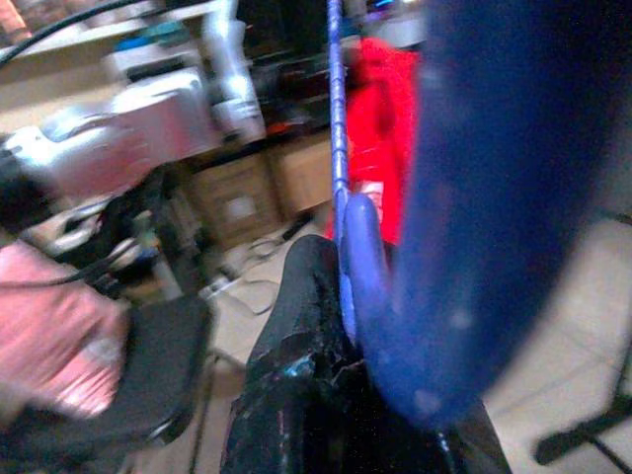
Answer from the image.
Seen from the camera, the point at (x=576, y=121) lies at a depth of 2 inches.
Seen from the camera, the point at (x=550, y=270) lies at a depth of 3 inches.
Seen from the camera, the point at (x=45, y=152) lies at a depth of 10 inches.
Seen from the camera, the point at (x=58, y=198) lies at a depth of 10 inches.
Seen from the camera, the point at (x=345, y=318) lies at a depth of 3 inches.
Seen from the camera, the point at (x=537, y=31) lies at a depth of 2 inches.
